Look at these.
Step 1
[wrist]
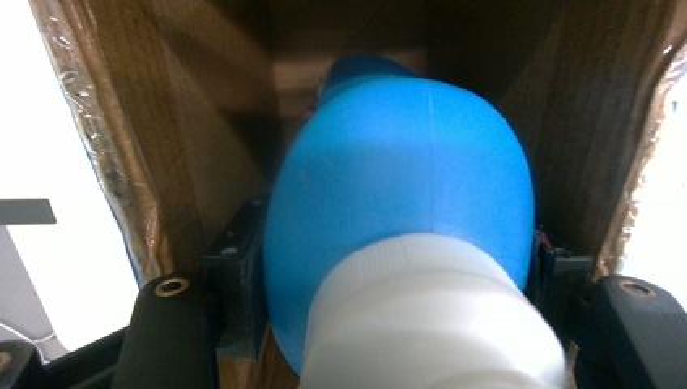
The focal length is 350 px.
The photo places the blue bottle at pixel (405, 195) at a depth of 0.064 meters.
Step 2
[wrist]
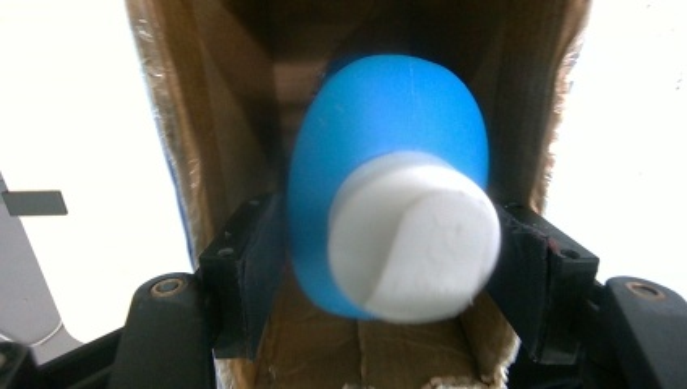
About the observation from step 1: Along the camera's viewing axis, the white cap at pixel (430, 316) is 0.047 meters out.
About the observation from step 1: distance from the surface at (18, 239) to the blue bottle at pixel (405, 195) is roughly 0.334 meters
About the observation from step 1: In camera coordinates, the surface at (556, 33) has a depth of 0.072 meters.
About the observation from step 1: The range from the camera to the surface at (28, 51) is 0.216 meters.
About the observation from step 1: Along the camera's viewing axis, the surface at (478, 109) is 0.068 meters out.
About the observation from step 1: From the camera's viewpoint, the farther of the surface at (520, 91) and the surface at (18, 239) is the surface at (18, 239).
